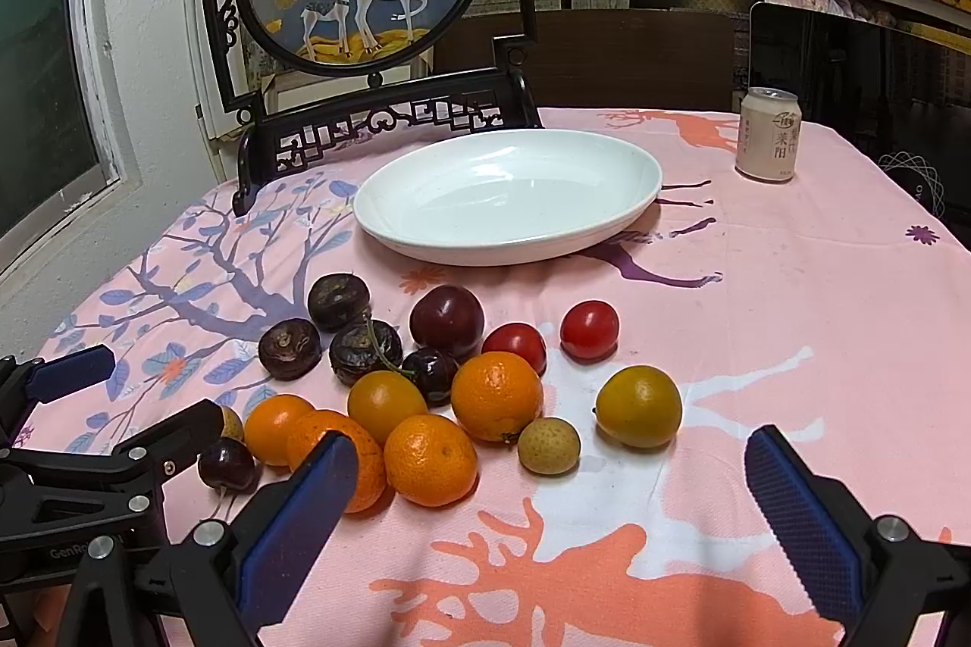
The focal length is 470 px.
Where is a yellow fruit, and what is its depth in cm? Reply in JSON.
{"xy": [638, 407], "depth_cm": 18.5}
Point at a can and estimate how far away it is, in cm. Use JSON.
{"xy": [769, 124], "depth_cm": 40.0}
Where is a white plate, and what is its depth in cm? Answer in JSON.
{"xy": [504, 195], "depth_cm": 41.4}
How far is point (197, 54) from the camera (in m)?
0.96
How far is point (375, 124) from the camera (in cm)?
53.4
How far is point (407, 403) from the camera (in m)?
0.20
